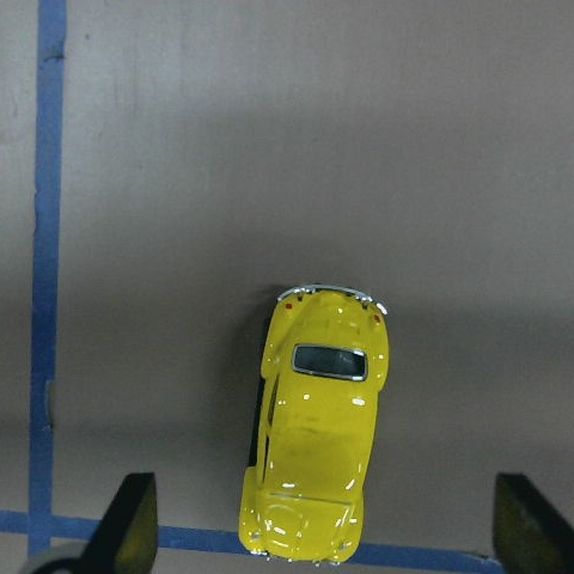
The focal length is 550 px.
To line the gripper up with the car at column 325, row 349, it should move 0.4 centimetres to the right and 3.4 centimetres up.
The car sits 18.7 centimetres from the camera.
